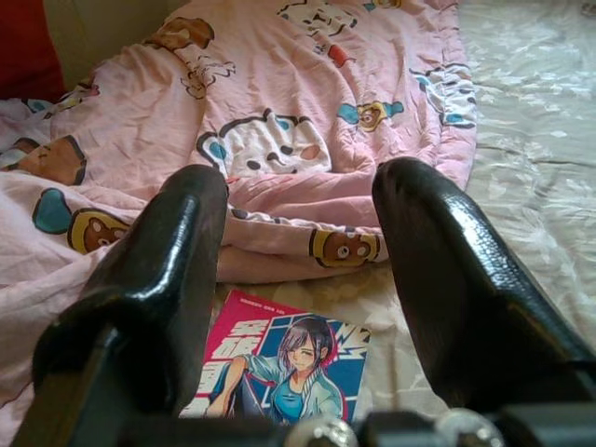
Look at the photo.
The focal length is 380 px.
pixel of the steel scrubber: Not in this picture.
